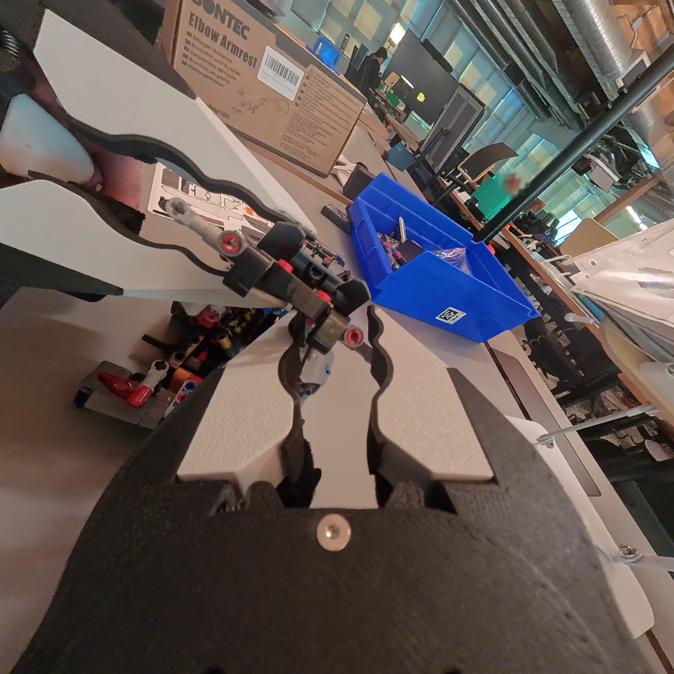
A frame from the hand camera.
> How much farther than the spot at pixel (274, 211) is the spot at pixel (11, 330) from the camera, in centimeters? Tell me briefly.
by 4.0 centimeters
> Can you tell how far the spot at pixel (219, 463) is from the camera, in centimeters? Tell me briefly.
It's 6.4 centimeters away.
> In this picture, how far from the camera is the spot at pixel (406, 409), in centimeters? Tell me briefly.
7.8 centimeters, roughly.
